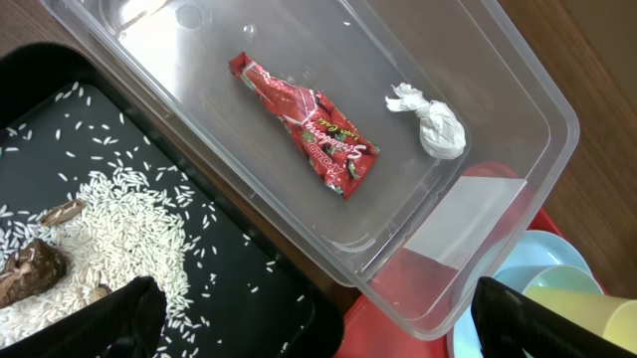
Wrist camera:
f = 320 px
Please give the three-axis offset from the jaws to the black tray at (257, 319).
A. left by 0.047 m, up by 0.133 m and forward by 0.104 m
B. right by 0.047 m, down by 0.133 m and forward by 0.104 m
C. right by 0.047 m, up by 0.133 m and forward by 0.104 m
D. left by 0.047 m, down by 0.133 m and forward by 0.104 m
D. left by 0.047 m, down by 0.133 m and forward by 0.104 m
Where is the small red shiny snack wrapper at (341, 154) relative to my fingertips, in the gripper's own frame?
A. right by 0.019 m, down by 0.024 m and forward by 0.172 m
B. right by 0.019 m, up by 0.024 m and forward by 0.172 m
A. right by 0.019 m, down by 0.024 m and forward by 0.172 m
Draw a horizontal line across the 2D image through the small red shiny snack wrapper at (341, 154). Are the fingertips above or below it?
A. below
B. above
A. below
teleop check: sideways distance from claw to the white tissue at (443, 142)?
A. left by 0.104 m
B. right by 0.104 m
B. right by 0.104 m
